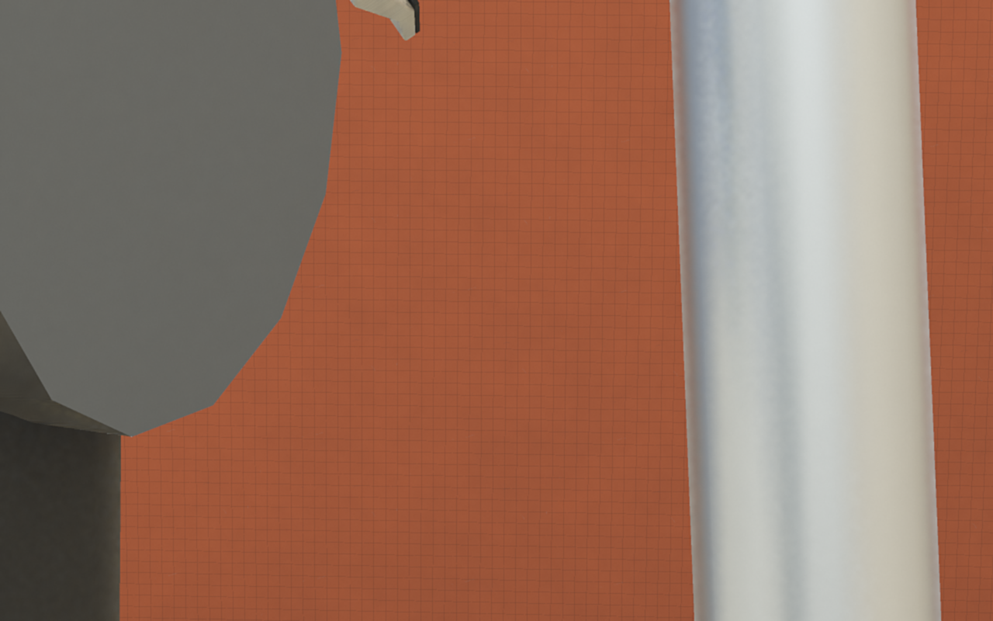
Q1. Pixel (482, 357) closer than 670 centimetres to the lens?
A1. Yes.

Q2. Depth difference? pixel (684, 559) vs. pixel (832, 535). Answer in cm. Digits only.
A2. 278.6

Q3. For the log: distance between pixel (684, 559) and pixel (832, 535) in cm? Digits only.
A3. 279.8

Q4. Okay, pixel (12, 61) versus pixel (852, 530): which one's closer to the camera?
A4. pixel (12, 61)

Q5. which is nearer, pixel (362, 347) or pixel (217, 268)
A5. pixel (217, 268)

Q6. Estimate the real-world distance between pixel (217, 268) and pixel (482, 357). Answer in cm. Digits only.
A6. 306.4

